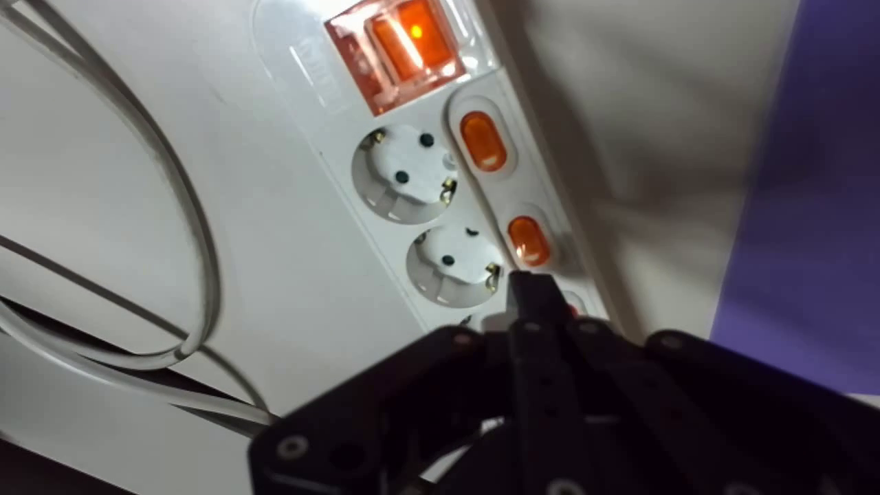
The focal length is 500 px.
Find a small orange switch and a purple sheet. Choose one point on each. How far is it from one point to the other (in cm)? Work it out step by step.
Small orange switch: at (481, 136), depth ≈ 17.2 cm
Purple sheet: at (799, 304), depth ≈ 22.5 cm
Offset across the image ≈ 15.9 cm
Depth offset = 22.5 - 17.2 = 5.3 cm
Total distance = sqrt(offset across the image^2 + depth offset^2) = sqrt(15.9^2 + 5.3^2) = 16.8 cm
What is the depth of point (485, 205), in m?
0.188
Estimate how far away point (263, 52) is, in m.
0.168
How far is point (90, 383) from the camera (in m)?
0.344
